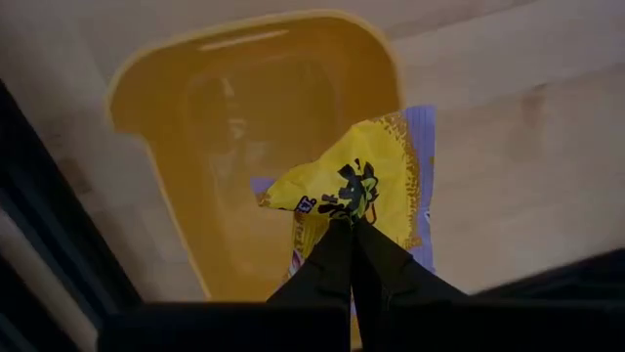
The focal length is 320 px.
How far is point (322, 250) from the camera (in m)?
0.079
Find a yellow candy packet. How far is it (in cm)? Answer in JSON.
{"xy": [358, 184], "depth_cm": 9.8}
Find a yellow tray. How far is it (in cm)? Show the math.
Position in the image: (239, 98)
Edges: (166, 196), (394, 68)
Size in the image = √((394 - 166)² + (196 - 68)²) = 261 px
True size ≈ 14.7 cm
Depth = focal length × true size / size in the image = 320 × 14.7 / 261 = 18.0 cm
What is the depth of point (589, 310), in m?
0.034
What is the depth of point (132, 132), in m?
0.163
